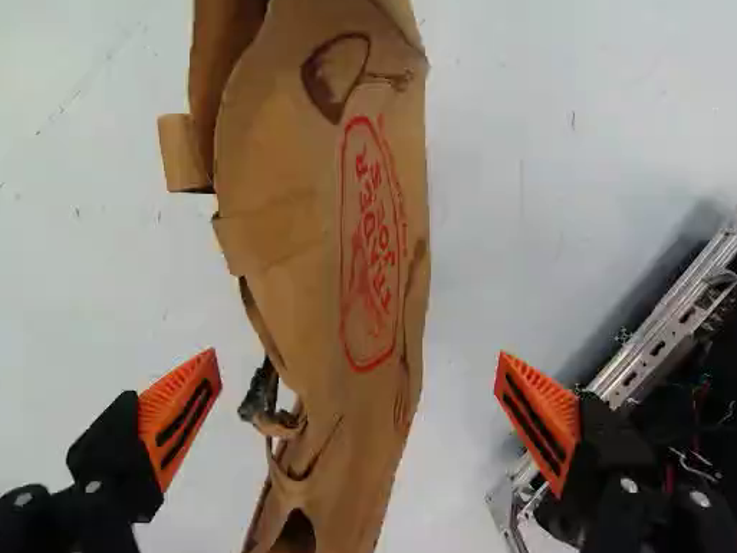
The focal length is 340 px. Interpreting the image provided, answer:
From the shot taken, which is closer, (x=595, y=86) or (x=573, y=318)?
(x=595, y=86)

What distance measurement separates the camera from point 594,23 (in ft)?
1.206

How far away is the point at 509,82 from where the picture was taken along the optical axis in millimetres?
383

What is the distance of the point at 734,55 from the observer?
38.6 cm

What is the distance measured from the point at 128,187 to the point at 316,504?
1.320 ft

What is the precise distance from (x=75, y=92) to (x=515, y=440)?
75.7 centimetres

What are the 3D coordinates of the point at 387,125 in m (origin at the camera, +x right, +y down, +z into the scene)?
(0.012, -0.099, 0.229)

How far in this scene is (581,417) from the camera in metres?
0.126

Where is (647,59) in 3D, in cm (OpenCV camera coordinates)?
(30.6, -23.8, 38.3)

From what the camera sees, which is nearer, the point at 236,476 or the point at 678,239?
the point at 678,239

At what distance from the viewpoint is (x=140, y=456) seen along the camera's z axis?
0.110m

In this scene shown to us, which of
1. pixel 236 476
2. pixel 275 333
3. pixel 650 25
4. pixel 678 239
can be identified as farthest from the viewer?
pixel 236 476

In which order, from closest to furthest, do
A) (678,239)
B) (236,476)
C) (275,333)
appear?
(275,333) < (678,239) < (236,476)

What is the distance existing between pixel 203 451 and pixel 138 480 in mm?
519

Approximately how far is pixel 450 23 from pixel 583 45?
5.80 inches

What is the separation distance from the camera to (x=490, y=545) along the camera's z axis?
668 millimetres

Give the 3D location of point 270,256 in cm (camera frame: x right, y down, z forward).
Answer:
(-3.4, -0.7, 11.8)

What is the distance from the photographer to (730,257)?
39.1 cm

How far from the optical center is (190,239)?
416 mm

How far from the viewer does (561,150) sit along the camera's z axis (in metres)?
0.413

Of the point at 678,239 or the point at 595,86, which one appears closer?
the point at 595,86

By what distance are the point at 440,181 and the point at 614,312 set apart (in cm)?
32.2

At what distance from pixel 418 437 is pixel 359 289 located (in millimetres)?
446
